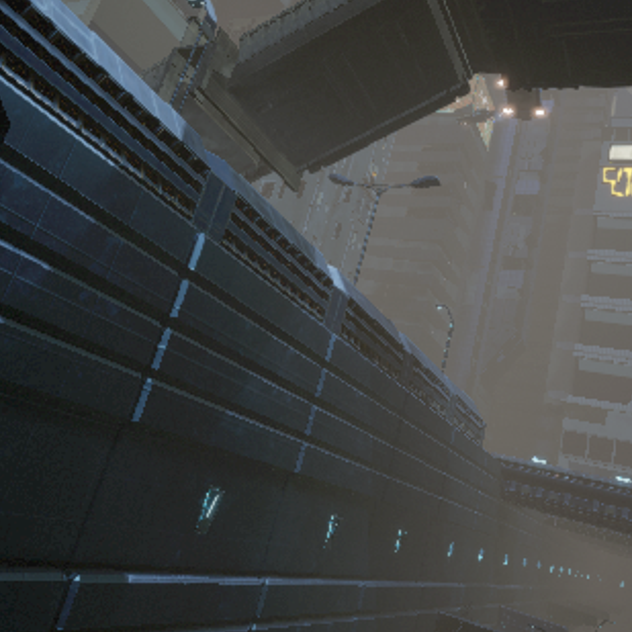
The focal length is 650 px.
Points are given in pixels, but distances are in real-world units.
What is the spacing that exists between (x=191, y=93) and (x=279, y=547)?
456 inches

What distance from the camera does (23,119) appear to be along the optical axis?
8.73 metres

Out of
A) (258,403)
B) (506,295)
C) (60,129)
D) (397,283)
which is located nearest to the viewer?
(60,129)

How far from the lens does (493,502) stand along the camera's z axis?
113 ft

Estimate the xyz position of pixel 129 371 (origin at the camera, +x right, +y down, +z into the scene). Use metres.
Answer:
(-3.10, 0.87, 11.20)

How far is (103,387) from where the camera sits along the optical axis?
1069 cm

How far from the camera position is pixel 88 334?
10274mm

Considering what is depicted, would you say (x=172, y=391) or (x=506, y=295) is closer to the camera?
(x=172, y=391)

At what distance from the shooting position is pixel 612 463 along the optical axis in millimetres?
69577

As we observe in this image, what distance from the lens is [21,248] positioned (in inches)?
365

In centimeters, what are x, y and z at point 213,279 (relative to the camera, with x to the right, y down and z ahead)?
(-196, -76, 1268)

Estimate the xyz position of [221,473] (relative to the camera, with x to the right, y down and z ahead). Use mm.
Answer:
(-1938, 3196, 14123)

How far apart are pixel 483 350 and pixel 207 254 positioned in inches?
2570

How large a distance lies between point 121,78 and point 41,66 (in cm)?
173

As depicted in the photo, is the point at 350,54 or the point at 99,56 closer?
the point at 99,56

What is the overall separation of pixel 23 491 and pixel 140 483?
241 cm

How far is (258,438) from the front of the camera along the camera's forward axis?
14766 millimetres

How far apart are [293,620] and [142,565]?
6180mm

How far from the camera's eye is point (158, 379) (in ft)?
39.6

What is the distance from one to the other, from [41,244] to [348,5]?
11206mm

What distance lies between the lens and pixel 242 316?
1372 centimetres

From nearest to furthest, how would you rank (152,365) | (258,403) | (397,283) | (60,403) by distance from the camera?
1. (60,403)
2. (152,365)
3. (258,403)
4. (397,283)

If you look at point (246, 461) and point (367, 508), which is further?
point (367, 508)
